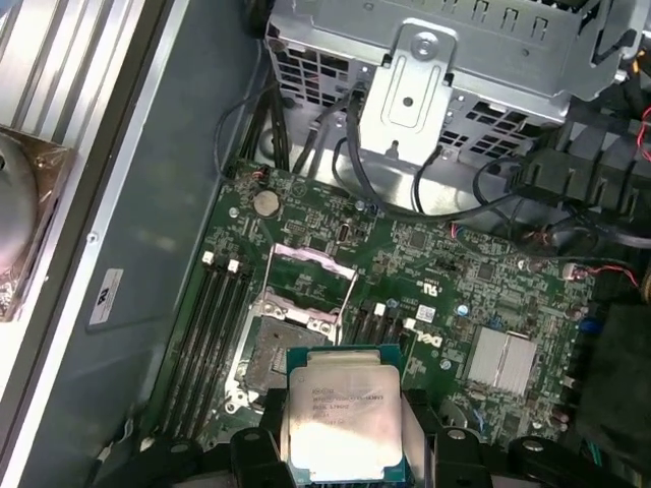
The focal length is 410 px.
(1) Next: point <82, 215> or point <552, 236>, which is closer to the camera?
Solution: Point <82, 215>
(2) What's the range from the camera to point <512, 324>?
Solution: 12.3 inches
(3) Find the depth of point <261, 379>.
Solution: 12.2 inches
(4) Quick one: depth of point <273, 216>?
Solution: 12.6 inches
